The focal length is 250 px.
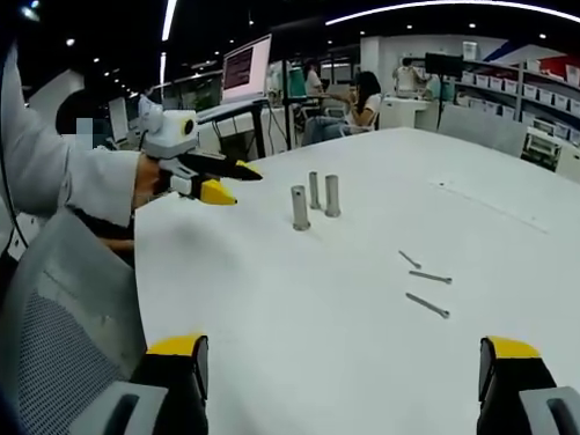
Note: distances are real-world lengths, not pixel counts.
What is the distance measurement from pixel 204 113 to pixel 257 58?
27.0 centimetres

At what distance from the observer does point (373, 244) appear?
0.311 metres

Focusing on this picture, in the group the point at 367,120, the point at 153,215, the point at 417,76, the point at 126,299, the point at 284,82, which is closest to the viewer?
the point at 126,299

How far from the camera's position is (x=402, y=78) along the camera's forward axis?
383.8cm

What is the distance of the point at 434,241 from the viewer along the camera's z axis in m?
0.297

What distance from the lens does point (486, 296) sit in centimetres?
19.6

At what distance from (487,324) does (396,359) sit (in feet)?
0.354

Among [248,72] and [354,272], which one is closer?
[354,272]

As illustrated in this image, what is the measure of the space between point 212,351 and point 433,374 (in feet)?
0.664

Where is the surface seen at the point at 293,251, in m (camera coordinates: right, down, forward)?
(0.004, 0.045, 0.322)

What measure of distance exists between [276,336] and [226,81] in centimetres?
102.3

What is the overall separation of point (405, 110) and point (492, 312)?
363.9cm

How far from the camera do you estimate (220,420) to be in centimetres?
14.0

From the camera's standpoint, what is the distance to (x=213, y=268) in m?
0.311

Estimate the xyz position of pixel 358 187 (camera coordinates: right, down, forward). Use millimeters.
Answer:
(134, -60, 472)

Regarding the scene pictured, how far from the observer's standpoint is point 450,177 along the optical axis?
486mm

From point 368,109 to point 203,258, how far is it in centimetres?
210.3

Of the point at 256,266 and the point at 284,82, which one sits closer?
the point at 256,266

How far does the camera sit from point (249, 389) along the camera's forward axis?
16.6 cm

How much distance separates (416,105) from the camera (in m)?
3.085

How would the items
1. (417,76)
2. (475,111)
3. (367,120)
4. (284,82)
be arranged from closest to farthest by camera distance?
(475,111) → (284,82) → (367,120) → (417,76)

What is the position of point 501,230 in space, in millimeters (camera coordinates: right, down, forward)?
(341, 15, 288)
